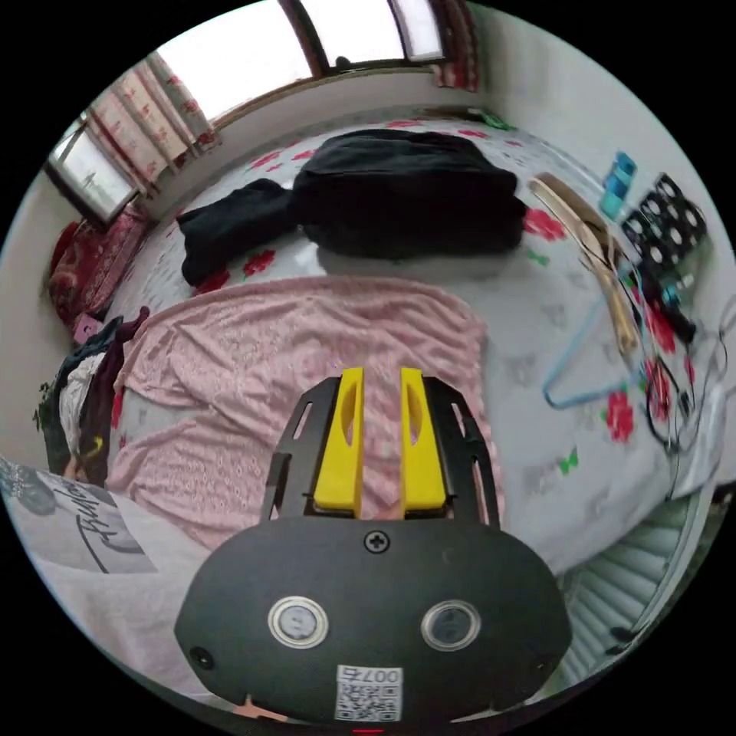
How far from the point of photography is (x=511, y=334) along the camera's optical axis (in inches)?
11.20

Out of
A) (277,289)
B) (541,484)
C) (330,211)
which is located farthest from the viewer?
(277,289)

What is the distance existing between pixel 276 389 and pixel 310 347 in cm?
8.0

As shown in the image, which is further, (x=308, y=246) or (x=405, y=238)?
(x=308, y=246)

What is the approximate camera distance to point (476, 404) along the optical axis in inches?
9.64

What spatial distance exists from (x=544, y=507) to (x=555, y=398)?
156mm

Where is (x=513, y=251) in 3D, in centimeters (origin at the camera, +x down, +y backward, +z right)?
(-24.6, -32.6, 28.3)

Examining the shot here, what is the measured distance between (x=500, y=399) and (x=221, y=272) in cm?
70.8

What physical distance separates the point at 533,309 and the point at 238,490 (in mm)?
577

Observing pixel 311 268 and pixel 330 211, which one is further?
pixel 311 268

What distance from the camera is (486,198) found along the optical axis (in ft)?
0.795

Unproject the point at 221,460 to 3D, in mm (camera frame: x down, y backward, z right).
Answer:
(150, -314, -264)

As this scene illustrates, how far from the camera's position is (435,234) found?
305mm

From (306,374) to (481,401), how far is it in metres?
0.235

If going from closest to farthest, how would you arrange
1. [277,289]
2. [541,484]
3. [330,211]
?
[541,484]
[330,211]
[277,289]

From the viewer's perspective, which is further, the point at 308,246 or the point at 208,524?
the point at 308,246

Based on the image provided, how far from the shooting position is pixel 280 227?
0.435 m

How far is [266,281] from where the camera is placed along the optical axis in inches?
15.60

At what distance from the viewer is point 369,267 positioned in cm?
37.1

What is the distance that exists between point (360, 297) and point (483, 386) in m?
0.229

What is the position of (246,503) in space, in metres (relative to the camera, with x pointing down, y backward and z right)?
(0.206, -0.281, -0.200)

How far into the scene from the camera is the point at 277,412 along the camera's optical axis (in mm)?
303

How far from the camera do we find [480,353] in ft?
0.858
